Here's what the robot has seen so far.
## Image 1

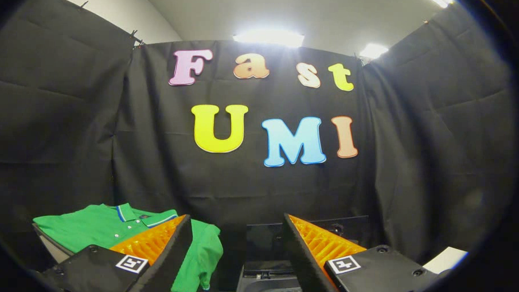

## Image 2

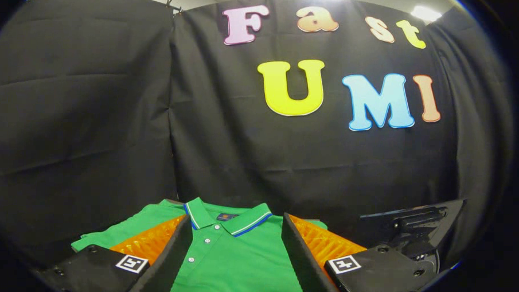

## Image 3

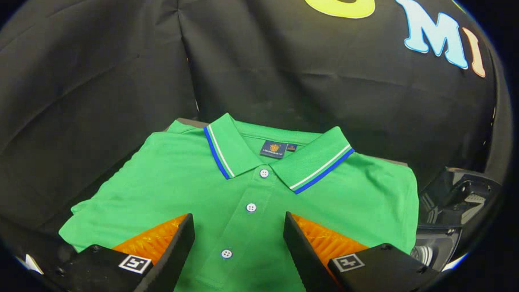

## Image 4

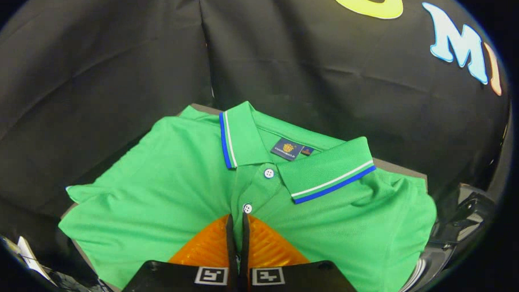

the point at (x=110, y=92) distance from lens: 41.6 cm
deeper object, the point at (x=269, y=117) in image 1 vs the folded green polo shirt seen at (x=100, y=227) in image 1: the point at (x=269, y=117) in image 1
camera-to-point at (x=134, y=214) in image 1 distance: 36.5 cm
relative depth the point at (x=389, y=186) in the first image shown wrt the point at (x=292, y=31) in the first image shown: -142.7 cm
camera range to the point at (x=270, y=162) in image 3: 21.3 cm
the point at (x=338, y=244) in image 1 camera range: 9.1 cm
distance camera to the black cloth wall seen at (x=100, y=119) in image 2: 51.6 cm
